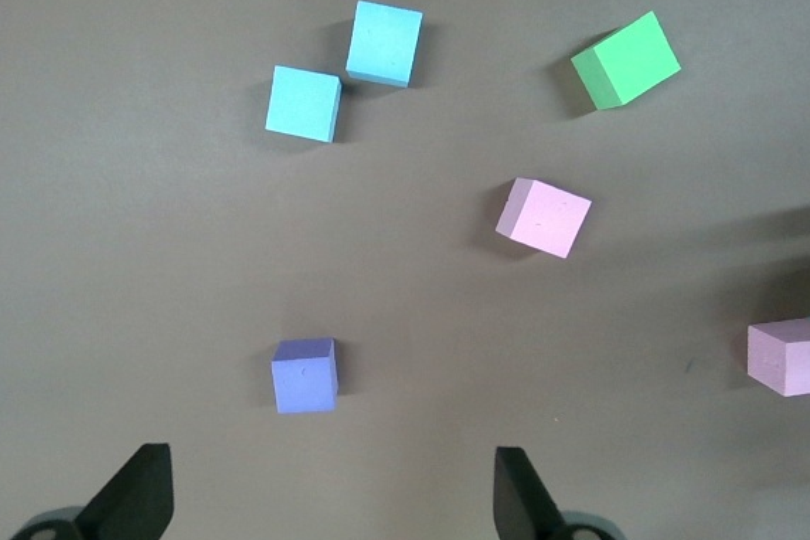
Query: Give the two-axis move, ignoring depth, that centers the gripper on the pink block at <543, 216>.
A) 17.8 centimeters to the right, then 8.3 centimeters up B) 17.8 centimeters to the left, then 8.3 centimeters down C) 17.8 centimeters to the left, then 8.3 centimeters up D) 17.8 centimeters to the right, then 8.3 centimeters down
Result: A
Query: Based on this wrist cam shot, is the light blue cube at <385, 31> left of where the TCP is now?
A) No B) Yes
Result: A
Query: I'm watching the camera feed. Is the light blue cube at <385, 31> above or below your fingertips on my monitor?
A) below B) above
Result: B
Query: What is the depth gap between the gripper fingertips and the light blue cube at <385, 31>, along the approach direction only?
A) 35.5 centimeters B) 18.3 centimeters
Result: A
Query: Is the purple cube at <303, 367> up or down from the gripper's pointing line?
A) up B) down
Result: B
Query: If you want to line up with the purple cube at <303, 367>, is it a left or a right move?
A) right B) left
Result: B
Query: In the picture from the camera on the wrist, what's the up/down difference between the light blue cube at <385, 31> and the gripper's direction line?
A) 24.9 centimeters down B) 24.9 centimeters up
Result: B
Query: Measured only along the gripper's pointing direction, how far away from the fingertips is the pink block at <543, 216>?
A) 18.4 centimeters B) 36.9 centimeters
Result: B
